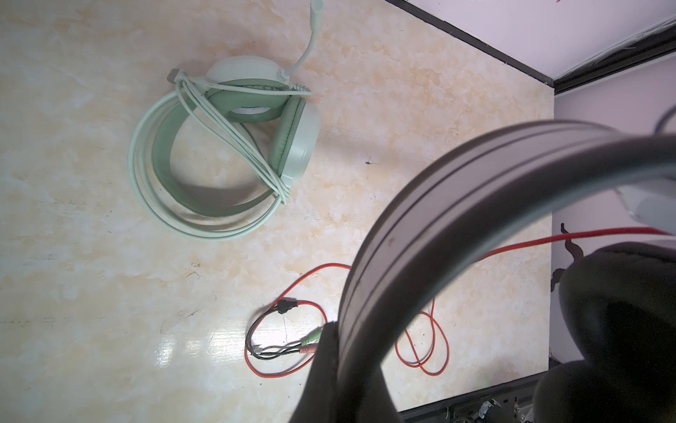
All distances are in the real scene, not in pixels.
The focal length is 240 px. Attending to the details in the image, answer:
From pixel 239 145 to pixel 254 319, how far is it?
22.8cm

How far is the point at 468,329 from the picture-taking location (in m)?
0.50

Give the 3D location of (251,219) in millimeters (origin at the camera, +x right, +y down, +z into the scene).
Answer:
(-130, 24, 339)

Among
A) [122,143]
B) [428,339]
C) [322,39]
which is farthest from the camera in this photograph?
[428,339]

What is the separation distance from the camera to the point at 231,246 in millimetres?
328

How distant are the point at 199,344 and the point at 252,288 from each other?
0.291ft

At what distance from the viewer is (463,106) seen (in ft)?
1.68

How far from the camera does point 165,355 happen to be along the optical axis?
296 mm

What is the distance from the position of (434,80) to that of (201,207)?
1.548 ft

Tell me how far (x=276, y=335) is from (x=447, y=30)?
64.7 centimetres

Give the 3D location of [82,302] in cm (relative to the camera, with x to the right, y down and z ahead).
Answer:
(-29.3, 10.7, 26.7)

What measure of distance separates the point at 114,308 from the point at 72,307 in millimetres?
37

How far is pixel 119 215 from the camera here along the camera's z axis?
0.28 metres

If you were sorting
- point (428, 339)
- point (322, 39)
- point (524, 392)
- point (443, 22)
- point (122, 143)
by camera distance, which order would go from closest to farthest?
point (122, 143) < point (322, 39) < point (428, 339) < point (443, 22) < point (524, 392)

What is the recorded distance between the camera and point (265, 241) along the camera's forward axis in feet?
1.13

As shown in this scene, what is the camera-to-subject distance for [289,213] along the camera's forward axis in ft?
1.18

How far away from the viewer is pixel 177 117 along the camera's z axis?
27.5 centimetres

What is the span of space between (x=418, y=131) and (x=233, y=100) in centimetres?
33.8

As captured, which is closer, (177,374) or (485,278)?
(177,374)

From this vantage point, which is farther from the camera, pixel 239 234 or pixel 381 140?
pixel 381 140

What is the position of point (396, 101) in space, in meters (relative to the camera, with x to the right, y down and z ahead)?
(0.103, -0.175, 0.444)

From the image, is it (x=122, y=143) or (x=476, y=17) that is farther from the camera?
(x=476, y=17)

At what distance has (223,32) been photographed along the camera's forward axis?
33.1 cm
